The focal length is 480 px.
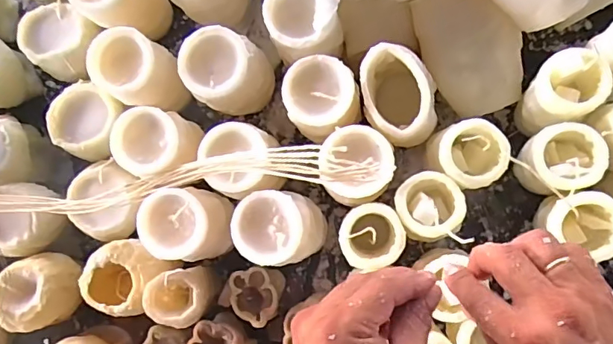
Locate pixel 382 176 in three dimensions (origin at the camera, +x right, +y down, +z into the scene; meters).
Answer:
(0.060, 0.004, 0.379)

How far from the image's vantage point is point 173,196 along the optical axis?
0.400m

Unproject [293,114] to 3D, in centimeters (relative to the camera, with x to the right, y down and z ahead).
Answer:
(-1.1, -4.8, 39.7)

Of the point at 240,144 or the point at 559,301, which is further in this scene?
the point at 240,144

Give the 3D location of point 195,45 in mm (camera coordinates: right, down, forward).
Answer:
(-93, -106, 400)

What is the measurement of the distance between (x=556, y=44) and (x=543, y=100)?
128 mm

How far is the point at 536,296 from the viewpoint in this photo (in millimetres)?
283

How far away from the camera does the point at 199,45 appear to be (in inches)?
15.74

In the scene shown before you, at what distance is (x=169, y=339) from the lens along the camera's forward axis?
1.447 ft

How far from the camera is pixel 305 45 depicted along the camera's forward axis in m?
0.390

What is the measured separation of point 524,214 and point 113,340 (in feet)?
1.419

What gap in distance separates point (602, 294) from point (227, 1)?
38.4 centimetres

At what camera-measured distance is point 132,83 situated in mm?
414

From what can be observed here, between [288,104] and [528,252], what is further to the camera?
[288,104]

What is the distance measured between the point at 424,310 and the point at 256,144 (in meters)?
0.186

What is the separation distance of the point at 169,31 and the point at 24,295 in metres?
0.300

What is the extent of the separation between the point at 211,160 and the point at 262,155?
43 mm

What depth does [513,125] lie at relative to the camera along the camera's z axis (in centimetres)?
47.0

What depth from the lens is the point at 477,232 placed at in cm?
46.7

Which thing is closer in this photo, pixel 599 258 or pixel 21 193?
pixel 599 258

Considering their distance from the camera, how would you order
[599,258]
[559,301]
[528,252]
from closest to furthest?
[559,301]
[528,252]
[599,258]

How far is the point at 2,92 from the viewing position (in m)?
0.495

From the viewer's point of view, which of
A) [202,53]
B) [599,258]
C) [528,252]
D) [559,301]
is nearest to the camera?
[559,301]
